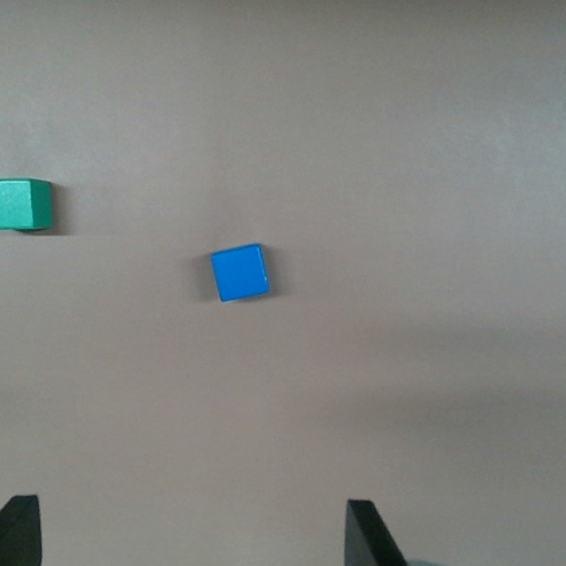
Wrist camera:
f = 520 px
how far the green block at (x=16, y=202) from the blue block at (x=239, y=266)
Report lengths in millimetres. 227
Can you tell whether the blue block at (x=239, y=266) is broader than 30 mm? Yep.
